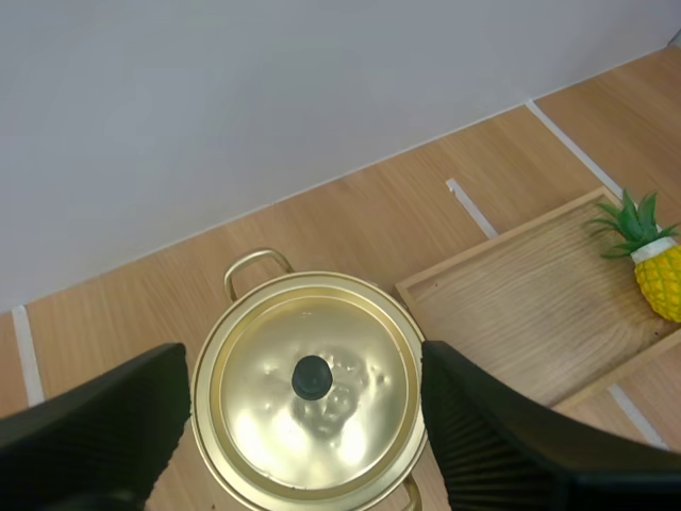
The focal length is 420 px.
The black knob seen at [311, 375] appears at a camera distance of 266 mm.
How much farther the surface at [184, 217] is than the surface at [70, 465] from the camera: 328 mm.
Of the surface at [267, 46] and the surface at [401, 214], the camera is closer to the surface at [267, 46].
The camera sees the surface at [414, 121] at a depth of 448 mm.
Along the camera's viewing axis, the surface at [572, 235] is 427 mm out.
